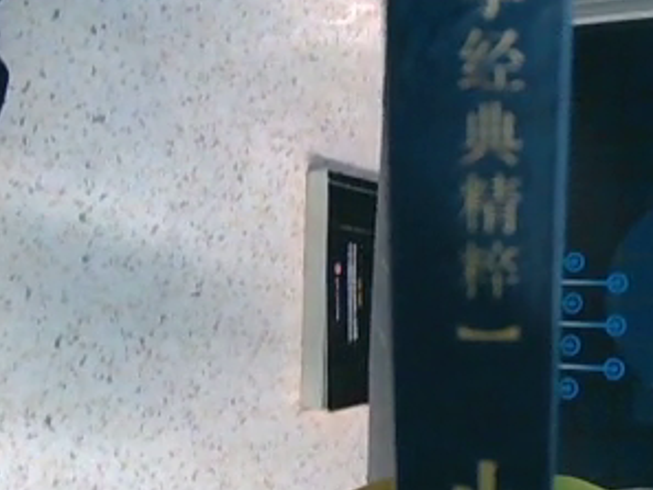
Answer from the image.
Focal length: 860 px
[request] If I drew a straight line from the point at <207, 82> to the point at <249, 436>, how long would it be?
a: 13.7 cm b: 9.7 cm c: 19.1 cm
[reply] c
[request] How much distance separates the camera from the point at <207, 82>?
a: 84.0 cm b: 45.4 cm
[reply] b
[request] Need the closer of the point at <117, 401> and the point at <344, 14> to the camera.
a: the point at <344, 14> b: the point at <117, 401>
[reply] b
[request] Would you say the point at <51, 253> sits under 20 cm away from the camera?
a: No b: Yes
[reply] a
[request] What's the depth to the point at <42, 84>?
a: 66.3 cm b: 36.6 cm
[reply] b
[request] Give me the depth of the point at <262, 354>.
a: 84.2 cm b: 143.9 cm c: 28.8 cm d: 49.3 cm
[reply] d
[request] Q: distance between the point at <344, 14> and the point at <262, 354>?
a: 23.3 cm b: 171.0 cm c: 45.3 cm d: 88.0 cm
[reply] a
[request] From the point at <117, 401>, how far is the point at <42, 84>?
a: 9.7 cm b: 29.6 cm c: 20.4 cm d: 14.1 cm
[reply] d
